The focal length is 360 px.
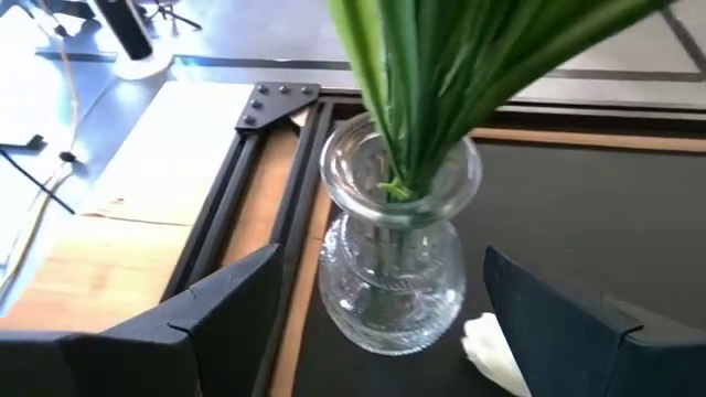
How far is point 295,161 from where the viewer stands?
0.904 feet

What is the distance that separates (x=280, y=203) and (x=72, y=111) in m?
2.08

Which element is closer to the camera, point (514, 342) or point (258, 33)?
point (514, 342)

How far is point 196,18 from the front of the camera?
2.25 m

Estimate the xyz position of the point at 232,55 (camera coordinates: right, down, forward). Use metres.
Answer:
(-0.687, -0.815, 1.985)

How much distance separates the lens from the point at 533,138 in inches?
11.81

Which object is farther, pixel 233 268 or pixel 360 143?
pixel 360 143

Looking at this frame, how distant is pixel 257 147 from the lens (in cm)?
29.1

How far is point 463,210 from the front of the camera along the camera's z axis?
0.26m

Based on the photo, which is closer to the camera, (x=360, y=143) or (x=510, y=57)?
(x=510, y=57)

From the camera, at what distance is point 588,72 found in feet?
5.70

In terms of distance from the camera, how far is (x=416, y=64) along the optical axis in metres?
0.08

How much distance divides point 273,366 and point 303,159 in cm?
14.8

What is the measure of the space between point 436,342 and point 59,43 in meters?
2.86

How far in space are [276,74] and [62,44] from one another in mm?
1410

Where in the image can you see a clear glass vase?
(398, 259)

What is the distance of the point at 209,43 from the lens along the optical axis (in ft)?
6.80

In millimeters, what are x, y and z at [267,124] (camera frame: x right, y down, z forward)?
(-73, -64, 296)
